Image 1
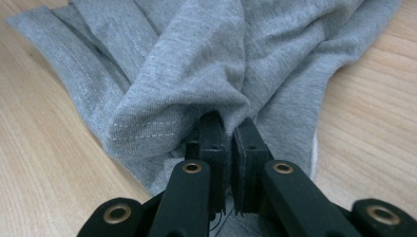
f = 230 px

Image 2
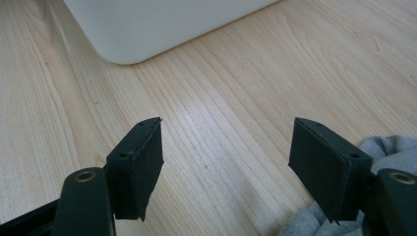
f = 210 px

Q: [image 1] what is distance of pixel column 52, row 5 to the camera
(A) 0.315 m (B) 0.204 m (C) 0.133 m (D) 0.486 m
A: B
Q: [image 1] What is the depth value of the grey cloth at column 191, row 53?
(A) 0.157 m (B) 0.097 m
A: B
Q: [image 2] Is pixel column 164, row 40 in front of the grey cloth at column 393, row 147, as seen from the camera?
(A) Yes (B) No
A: B
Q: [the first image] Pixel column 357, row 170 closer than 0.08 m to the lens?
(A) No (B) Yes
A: A
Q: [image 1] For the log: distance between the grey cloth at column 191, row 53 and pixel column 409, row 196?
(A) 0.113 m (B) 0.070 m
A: A
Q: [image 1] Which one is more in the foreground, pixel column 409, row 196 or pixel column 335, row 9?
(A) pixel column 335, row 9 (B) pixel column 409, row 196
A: B
